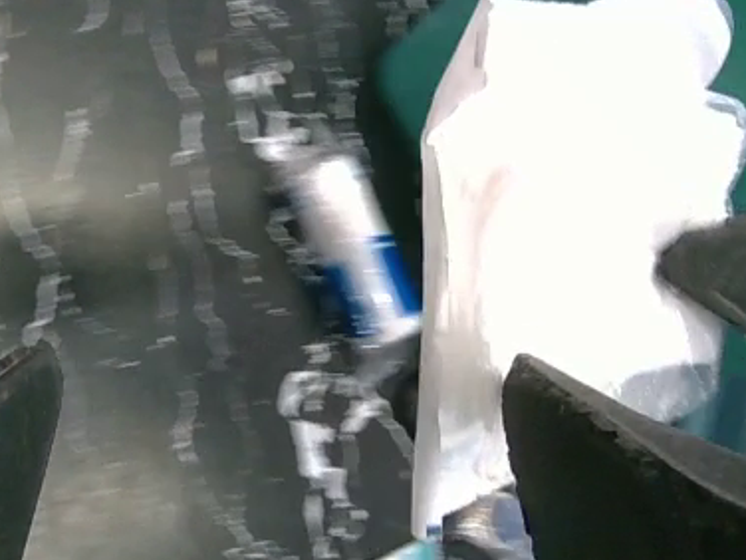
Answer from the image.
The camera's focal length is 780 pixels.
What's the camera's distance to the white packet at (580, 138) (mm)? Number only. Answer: 152
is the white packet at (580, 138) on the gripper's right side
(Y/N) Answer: Y.
